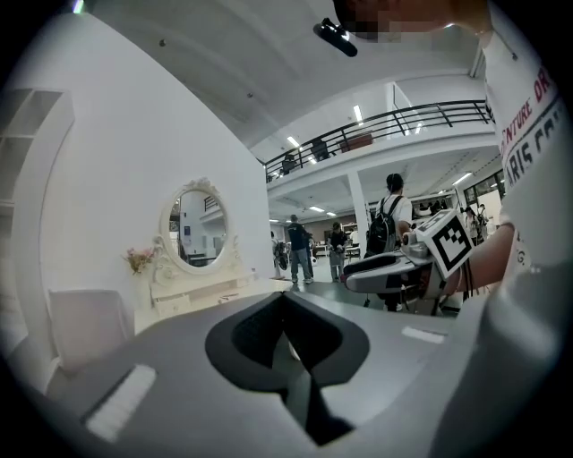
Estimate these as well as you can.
1. Which is farther out, point [367, 276] or point [306, 149]?
Of the pair point [367, 276] and point [306, 149], the one farther out is point [306, 149].
2. I'd like to know the distance between point [286, 104] and point [375, 177]. Measure in m.
Measured in 3D, the distance from point [286, 104] to point [375, 177] is 3.41 m.
3. is point [286, 104] more distant from the lens than point [252, 213]
yes
